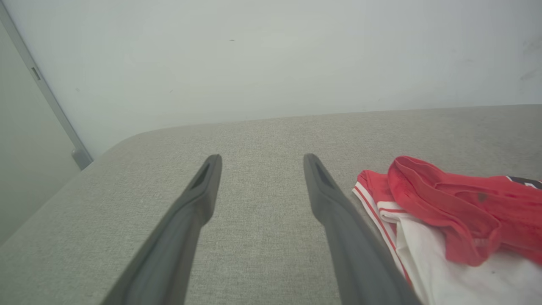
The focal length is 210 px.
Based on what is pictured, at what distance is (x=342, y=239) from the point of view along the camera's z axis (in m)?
0.065

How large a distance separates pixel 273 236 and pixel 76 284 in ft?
0.663

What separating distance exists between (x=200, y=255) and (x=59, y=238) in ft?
0.645

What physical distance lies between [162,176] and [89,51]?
0.536 metres

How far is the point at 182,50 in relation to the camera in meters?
0.561

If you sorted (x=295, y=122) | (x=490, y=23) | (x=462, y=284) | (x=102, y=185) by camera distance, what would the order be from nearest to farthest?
(x=462, y=284), (x=102, y=185), (x=295, y=122), (x=490, y=23)

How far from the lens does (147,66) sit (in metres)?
0.588

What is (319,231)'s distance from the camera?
214mm

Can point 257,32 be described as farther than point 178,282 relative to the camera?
Yes

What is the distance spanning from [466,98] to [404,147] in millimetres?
503

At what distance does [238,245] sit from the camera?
0.686ft

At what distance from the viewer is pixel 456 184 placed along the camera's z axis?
18.6 centimetres

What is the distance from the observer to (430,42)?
53.1 cm

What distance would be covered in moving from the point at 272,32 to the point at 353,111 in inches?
12.95

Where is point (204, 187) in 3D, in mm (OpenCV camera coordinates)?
(-27, 16, 82)

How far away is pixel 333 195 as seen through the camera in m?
0.079

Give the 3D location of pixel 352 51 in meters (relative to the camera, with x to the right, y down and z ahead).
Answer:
(0.218, -0.252, 0.550)

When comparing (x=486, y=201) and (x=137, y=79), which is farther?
(x=137, y=79)

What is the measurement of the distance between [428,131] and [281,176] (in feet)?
0.909

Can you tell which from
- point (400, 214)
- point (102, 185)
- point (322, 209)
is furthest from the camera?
point (102, 185)

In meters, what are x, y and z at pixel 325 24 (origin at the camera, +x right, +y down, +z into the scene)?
(0.138, -0.307, 0.518)

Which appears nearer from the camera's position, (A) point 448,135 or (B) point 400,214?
(B) point 400,214

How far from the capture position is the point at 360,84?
0.593 metres
